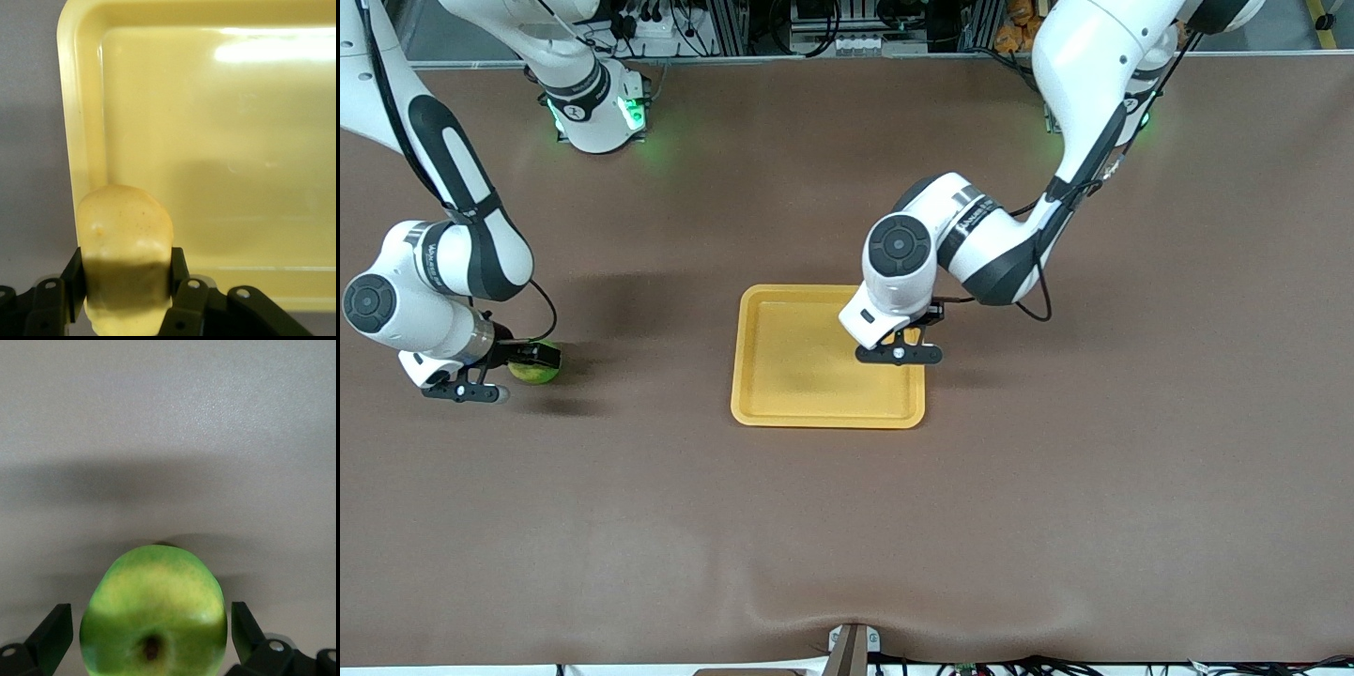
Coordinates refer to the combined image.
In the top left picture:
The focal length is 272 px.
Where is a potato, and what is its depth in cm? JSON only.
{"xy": [124, 241], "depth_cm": 12.8}
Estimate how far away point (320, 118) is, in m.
0.23
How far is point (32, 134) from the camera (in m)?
0.24
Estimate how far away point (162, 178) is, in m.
0.25
